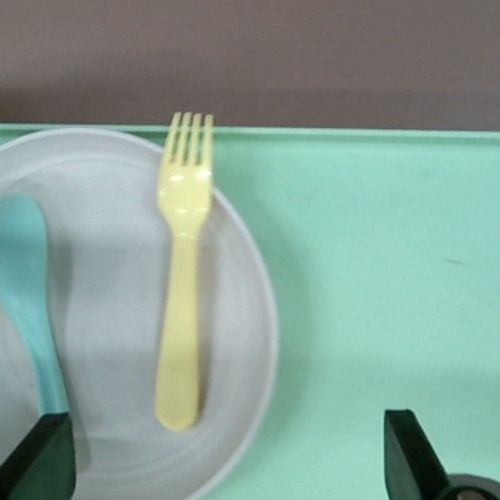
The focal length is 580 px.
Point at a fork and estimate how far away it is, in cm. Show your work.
Location: (183, 289)
Edges: (184, 430), (186, 112)
Size in pixels = sqrt((186 - 184)**2 + (430 - 112)**2) = 318 px
True size ~ 16.1 cm
Depth = focal length * true size / size in pixels = 580 * 16.1 / 318 = 29.4 cm
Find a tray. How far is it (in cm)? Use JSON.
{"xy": [457, 304], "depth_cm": 28.4}
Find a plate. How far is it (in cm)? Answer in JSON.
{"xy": [107, 304], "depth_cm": 30.6}
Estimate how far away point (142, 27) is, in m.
0.305
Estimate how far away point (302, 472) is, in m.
0.296
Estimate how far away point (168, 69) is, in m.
0.303
